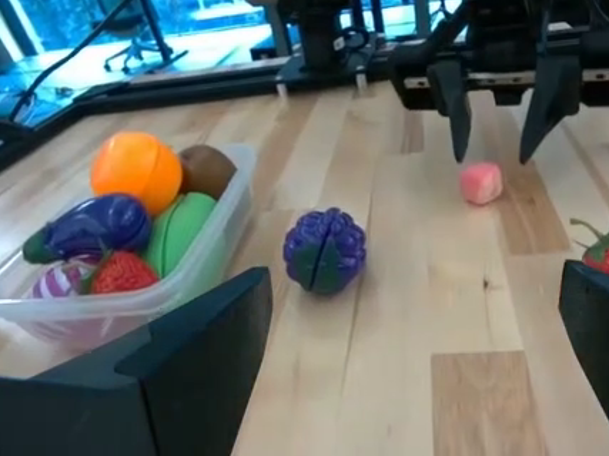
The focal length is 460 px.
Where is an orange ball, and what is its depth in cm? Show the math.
Position in the image: (134, 164)
Opposite edges: (99, 155), (180, 185)
Apparent size = sqrt((180 - 99)^2 + (185 - 155)^2) = 86 px
True size ≈ 5.1 cm
Distance from the camera = focal length * true size / apparent size = 460 * 5.1 / 86 = 27.3 cm
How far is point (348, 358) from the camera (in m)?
0.24
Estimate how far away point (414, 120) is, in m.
0.49
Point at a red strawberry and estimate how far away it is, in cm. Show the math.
Position in the image: (123, 275)
Opposite edges: (121, 251), (121, 291)
Apparent size = 291 - 251 = 40 px
True size ≈ 2.2 cm
Distance from the camera = focal length * true size / apparent size = 460 * 2.2 / 40 = 25.3 cm
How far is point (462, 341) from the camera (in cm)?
24.0
